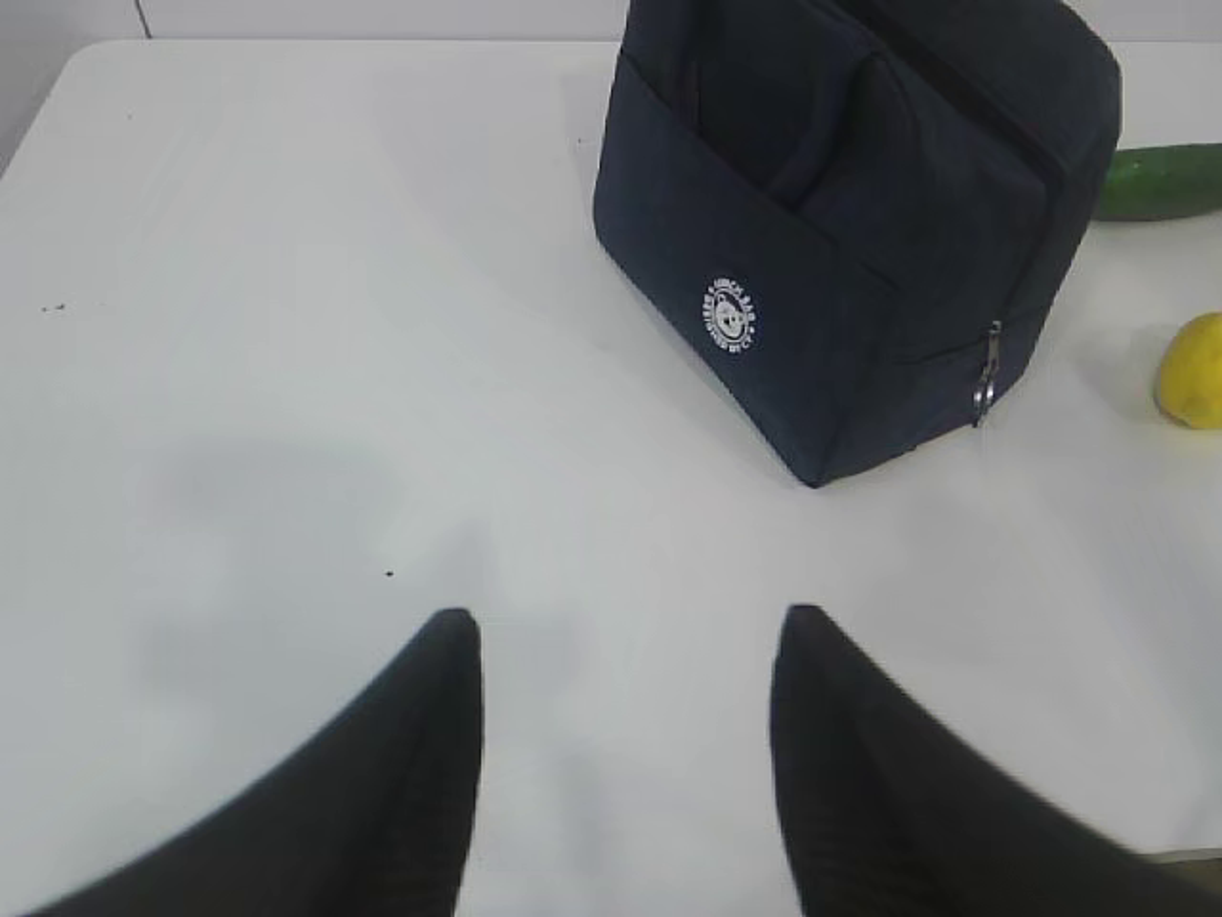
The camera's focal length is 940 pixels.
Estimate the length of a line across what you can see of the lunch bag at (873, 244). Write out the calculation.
Physical size ~ 23.9 cm
Edges: (602, 244), (1079, 244)
Size in the image = 1079 - 602 = 477 px
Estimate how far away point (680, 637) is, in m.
0.387
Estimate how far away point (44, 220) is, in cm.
52.3
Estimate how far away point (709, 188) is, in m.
0.414
